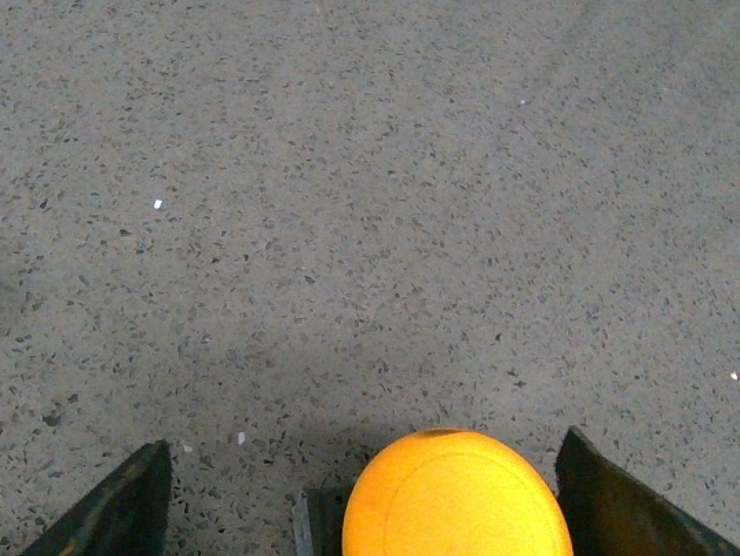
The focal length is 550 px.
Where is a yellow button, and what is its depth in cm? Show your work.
Position in the image: (458, 548)
Edges: (341, 544), (571, 544)
Apparent span = 571 - 341 = 230 px
Real span ≈ 3.7 cm
Distance = focal length * real span / apparent span = 550 * 3.7 / 230 = 8.8 cm
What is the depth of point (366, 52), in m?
0.254
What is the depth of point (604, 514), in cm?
8.2
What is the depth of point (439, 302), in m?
0.197
